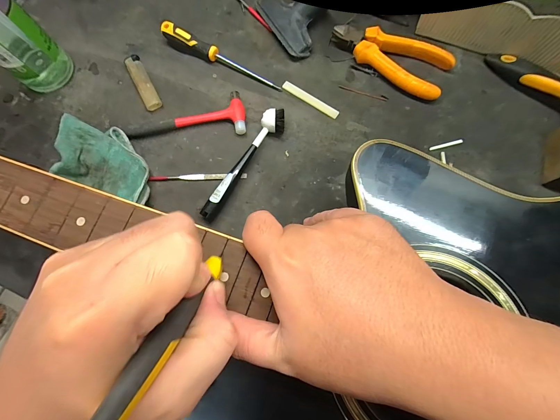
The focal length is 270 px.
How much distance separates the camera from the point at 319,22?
0.381m

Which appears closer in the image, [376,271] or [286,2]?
[376,271]

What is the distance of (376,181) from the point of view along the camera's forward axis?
0.698 feet

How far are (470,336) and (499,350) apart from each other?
1.2cm

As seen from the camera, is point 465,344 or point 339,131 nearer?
point 465,344

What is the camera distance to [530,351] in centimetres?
12.3

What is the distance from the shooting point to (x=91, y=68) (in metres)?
0.366

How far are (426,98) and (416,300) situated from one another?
0.969 feet

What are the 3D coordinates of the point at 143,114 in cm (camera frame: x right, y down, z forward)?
(-17.2, -12.0, 34.7)

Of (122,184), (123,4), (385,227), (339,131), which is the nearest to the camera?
(385,227)

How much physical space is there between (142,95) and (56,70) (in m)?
0.124

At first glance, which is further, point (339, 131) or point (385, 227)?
point (339, 131)

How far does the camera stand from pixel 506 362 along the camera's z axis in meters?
0.119

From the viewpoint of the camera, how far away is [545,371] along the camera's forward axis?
4.59 inches

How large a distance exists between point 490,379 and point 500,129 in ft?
1.117

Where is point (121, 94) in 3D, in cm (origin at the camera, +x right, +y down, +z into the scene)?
(-20.5, -15.0, 35.6)

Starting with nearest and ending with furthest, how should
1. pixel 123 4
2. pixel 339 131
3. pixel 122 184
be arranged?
1. pixel 122 184
2. pixel 339 131
3. pixel 123 4

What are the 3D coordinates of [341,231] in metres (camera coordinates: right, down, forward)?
(0.038, 0.013, 0.168)

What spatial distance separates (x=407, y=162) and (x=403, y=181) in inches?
0.66

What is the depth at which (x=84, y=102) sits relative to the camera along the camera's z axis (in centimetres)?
35.4

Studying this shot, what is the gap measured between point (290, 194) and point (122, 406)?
0.246 m

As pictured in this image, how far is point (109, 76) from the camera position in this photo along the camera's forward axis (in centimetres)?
36.3

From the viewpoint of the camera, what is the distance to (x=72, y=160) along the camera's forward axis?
11.49 inches
